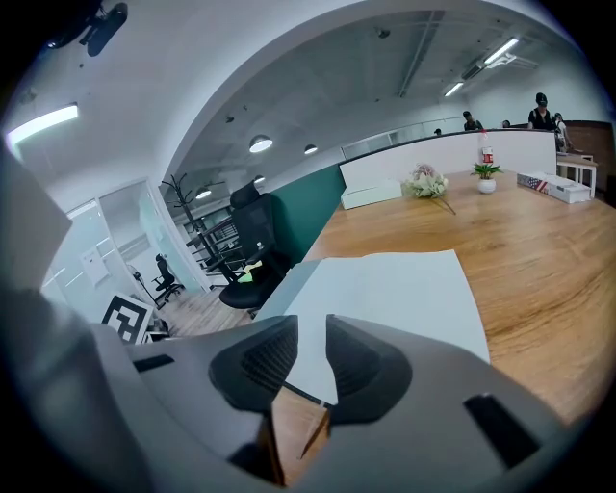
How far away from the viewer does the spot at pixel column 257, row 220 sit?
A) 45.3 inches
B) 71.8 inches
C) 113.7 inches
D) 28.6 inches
A
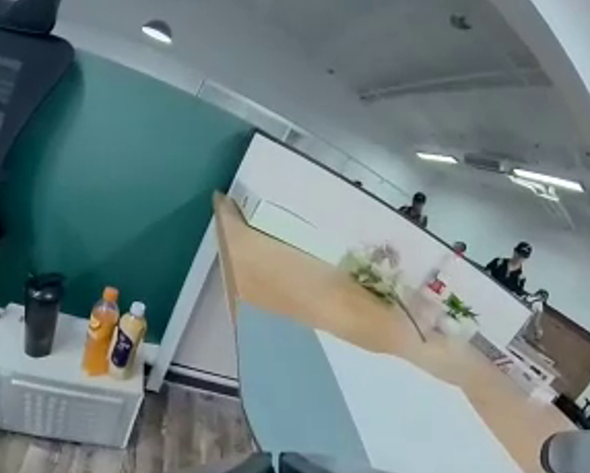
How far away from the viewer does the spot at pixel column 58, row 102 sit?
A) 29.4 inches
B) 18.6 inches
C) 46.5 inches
A
